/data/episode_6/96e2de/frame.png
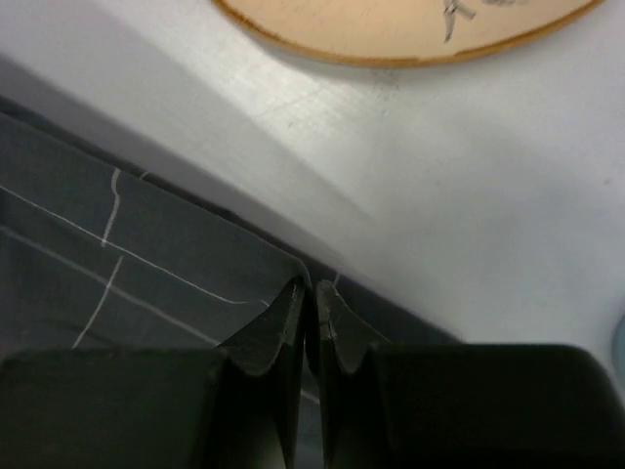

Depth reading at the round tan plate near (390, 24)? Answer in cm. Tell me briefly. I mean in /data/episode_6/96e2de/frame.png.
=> Close to 14.7 centimeters.
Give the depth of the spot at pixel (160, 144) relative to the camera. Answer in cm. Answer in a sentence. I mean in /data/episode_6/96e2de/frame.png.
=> The depth is 17.7 centimeters.
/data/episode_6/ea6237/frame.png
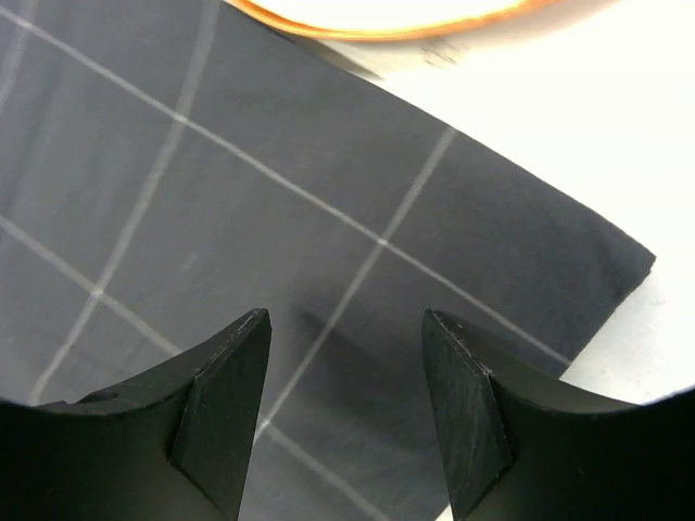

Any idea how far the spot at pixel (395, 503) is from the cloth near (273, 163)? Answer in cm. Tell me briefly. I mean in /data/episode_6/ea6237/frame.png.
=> Just about 13.4 centimeters.
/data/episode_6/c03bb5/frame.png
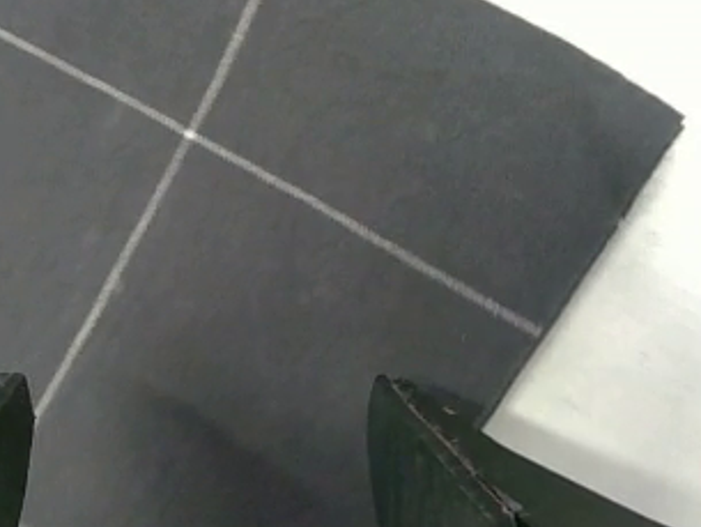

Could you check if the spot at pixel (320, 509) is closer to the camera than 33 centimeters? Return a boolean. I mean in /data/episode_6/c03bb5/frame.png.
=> True
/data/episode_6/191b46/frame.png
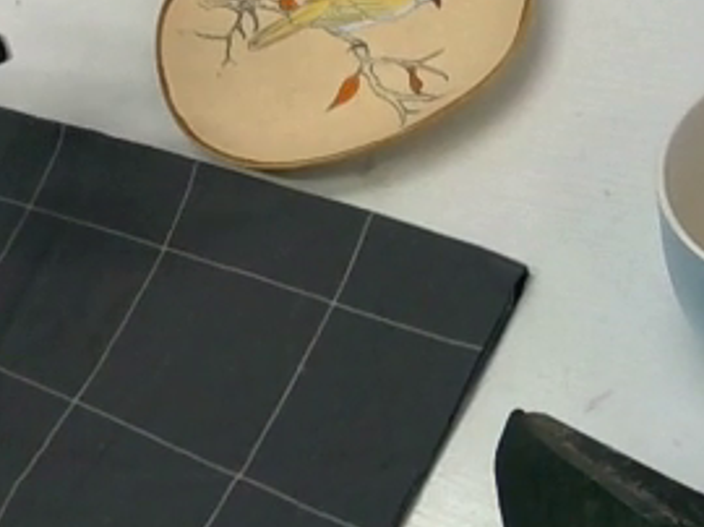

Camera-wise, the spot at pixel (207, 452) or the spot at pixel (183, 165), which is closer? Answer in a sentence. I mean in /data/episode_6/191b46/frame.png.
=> It's the spot at pixel (207, 452).
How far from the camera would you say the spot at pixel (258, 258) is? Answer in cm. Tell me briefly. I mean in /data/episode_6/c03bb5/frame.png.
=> Around 17.1 centimeters.
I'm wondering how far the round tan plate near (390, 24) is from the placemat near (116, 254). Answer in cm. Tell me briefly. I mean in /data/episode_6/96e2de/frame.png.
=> Approximately 16.0 centimeters.
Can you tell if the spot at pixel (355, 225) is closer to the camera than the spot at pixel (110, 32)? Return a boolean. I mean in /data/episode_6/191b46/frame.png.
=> True
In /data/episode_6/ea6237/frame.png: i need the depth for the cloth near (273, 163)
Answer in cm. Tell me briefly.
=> 16.1 centimeters from the camera.
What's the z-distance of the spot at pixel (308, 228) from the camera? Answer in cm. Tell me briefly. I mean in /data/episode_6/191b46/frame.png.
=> 48.6 centimeters or so.
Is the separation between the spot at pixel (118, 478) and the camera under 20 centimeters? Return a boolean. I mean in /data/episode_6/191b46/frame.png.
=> False
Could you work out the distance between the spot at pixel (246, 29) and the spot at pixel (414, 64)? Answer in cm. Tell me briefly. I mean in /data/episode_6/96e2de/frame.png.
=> 7.2 centimeters
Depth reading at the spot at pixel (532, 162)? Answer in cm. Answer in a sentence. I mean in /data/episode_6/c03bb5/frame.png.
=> That's 16.2 centimeters.
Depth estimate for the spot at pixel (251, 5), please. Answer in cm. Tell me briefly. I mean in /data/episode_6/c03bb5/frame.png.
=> Somewhere near 16.7 centimeters.
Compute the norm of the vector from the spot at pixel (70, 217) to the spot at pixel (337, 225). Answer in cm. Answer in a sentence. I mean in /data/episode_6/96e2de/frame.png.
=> It's about 12.9 centimeters.
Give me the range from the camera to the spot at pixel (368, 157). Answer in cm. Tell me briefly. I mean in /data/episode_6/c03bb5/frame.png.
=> 16.7 centimeters or so.
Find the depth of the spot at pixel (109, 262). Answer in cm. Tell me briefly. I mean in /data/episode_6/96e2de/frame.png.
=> 18.9 centimeters, roughly.
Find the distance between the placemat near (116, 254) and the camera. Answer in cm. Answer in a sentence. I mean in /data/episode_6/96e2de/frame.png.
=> The depth is 18.8 centimeters.
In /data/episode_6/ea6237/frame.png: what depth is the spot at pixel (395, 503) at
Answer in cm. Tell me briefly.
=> About 15.7 centimeters.
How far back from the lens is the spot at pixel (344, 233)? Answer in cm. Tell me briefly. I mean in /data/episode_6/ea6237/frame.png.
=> Around 15.6 centimeters.
